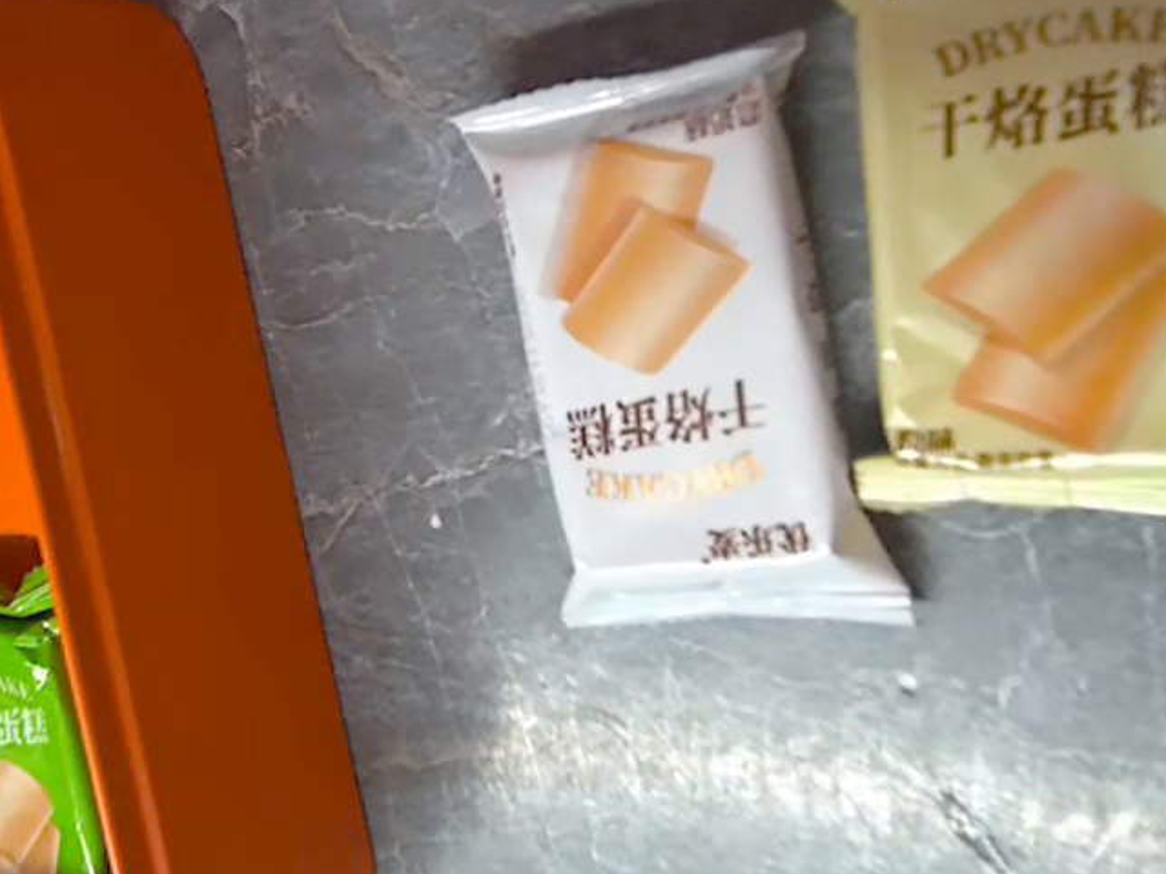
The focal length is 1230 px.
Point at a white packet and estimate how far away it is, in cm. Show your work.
Location: (640, 175)
Endpoints: (535, 389), (814, 336)
Apparent size = √((814 - 535)² + (389 - 336)²) = 284 px
Real size ≈ 4.3 cm
Distance = focal length × real size / apparent size = 1230 × 4.3 / 284 = 18.6 cm
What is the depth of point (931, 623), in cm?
18.7
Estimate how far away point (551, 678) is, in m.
0.218
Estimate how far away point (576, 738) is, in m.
0.218
